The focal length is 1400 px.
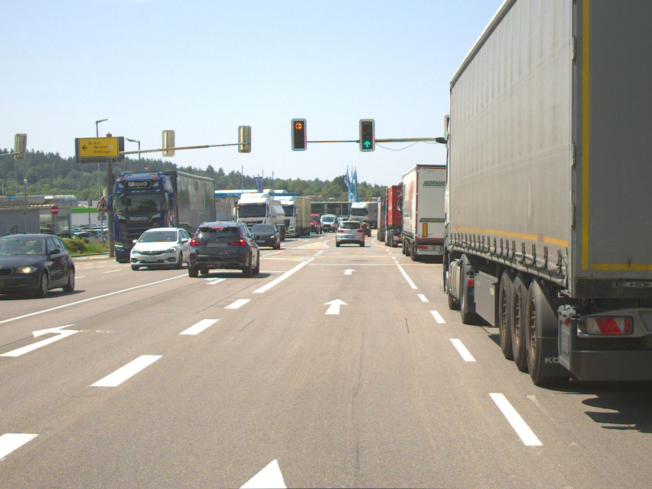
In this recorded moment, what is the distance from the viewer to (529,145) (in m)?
14.4

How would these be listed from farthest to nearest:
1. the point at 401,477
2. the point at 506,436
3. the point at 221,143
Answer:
1. the point at 221,143
2. the point at 506,436
3. the point at 401,477

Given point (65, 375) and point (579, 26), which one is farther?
point (65, 375)

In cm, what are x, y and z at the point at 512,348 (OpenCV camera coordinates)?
(235, 130, 1755)

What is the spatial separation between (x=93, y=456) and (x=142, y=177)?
53.4 meters

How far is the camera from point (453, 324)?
21379 millimetres

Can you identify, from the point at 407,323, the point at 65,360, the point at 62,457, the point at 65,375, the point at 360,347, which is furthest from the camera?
the point at 407,323

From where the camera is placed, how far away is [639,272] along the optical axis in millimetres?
10071

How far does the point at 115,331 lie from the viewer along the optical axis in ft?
63.1

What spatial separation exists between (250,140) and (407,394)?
57899 millimetres

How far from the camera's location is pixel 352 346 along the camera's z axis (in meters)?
17.7

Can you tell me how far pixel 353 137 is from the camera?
59961 mm

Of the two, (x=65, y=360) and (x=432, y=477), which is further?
(x=65, y=360)

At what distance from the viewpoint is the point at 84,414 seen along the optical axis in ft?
36.7

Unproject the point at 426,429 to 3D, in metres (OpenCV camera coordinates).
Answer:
(0.77, 1.40, 10.63)

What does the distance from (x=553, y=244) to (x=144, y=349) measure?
20.8 ft

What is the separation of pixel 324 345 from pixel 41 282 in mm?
14269

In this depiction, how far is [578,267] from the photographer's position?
417 inches

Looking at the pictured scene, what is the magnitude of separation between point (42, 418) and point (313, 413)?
221cm

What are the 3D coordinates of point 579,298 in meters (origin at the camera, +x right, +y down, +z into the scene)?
(1.95, 0.41, 10.70)

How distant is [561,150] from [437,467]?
11.9 feet

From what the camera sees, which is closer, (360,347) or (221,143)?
(360,347)

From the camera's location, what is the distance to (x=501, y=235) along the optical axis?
56.6 ft
